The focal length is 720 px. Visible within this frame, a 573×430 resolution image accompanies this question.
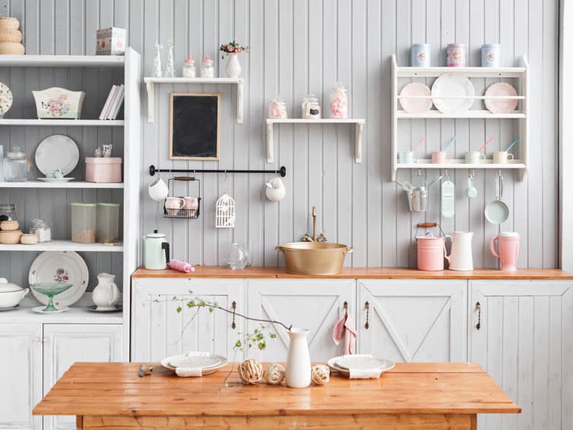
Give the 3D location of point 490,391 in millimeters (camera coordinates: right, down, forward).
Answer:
(704, 609, 2472)

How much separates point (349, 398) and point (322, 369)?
0.19 m

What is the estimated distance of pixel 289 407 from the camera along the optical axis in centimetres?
229

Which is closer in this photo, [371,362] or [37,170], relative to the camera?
[371,362]

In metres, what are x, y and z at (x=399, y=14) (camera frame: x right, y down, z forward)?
(0.67, -1.19, 4.26)

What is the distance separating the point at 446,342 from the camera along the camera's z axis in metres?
3.95

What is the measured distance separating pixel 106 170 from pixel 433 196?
6.33ft

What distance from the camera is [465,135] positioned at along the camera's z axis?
429cm

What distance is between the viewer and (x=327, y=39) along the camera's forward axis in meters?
4.26

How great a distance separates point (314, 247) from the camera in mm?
4189

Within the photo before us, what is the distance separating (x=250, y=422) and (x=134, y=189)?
2136 millimetres

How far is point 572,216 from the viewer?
4251 mm

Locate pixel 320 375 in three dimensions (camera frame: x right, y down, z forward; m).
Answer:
(0.12, 0.56, 2.51)

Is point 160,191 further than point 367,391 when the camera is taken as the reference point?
Yes

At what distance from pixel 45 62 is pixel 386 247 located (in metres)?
2.25

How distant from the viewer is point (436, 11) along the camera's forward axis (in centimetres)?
426

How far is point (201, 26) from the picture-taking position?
4.26 meters

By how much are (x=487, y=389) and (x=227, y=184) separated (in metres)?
2.23

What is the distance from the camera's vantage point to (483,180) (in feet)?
14.1

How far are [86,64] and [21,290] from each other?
4.44 feet
